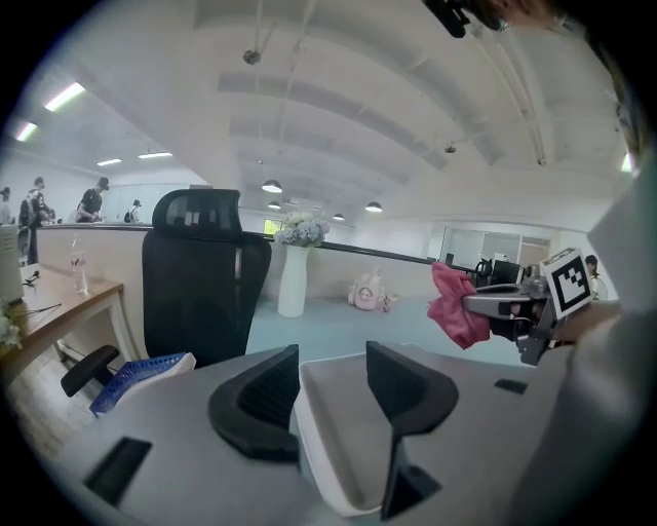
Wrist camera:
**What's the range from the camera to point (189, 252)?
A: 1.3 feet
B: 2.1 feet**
A

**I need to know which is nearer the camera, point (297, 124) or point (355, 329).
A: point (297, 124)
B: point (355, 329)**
B

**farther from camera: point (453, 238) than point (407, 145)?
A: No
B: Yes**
B

